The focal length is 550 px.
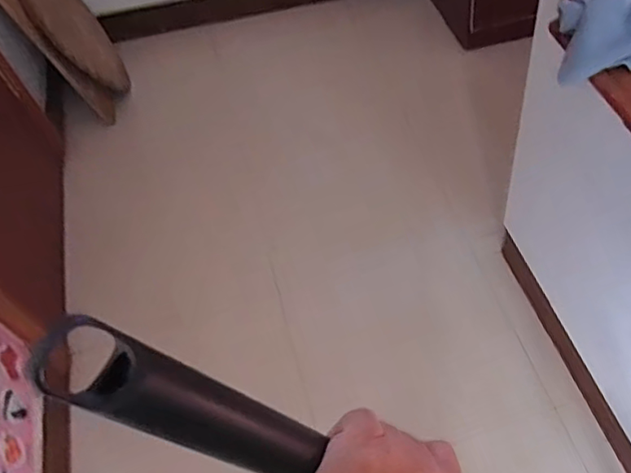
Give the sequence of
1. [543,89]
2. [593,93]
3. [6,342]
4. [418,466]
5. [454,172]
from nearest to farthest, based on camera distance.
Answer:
[418,466], [593,93], [543,89], [6,342], [454,172]

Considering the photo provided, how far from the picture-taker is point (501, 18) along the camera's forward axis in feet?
7.843

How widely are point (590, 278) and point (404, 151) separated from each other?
1410 millimetres

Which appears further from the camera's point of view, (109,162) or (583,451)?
(109,162)

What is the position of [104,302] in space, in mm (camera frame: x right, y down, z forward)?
(-747, 264, 2208)

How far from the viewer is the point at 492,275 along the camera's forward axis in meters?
1.698

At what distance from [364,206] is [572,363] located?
1.210 metres

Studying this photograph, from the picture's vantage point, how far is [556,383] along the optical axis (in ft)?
4.522

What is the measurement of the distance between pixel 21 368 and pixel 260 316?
3.542 ft

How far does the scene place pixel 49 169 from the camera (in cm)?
228.4

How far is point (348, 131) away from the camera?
2.585 m

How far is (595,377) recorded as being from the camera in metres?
1.209

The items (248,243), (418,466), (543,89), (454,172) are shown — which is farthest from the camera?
(248,243)

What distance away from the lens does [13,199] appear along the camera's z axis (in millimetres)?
2050

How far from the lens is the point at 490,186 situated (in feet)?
6.378

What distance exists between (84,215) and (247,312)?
0.687 m

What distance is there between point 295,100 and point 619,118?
1.977m

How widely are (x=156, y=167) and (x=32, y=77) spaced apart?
48.1 centimetres

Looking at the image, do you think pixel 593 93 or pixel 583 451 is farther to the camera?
pixel 583 451

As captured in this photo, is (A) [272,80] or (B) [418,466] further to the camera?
(A) [272,80]

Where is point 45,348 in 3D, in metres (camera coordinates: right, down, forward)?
(-0.717, 0.323, 1.656)

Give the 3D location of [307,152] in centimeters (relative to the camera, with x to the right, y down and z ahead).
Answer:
(-0.9, -35.1, 257.7)

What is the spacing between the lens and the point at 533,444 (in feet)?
4.361
